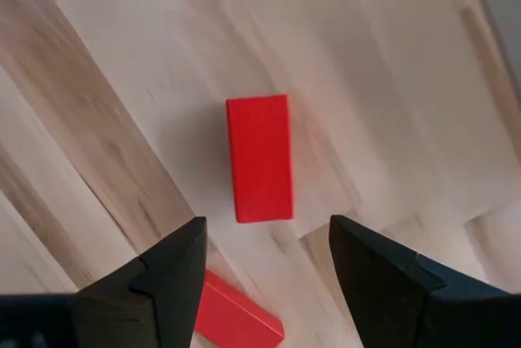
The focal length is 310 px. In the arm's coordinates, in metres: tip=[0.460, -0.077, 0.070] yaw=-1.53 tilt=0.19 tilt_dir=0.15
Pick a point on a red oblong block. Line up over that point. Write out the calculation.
Red oblong block: pixel (259, 158)
Going straight down, the gripper lands at: (266, 198)
Gap right in the image ~ -0.004 m
Gap up in the image ~ 0.019 m
Image right, in the arm's axes = (cos(yaw), sin(yaw)) = (cos(-1.53), sin(-1.53)) = (0.041, -0.999)
Image up, in the arm's axes = (-sin(yaw), cos(yaw)) = (0.999, 0.041)
Move = gap right * image right + gap up * image up = -0.004 * (0.041, -0.999) + 0.019 * (0.999, 0.041) = (0.019, 0.005) m
New position = tip + move = (0.460, -0.077) + (0.019, 0.005) = (0.479, -0.072) m
Length of the move = sqrt(0.019**2 + 0.005**2) = 0.01965 m
Lined up already (within 0.02 m)? 0.01965 < 0.02, so yes
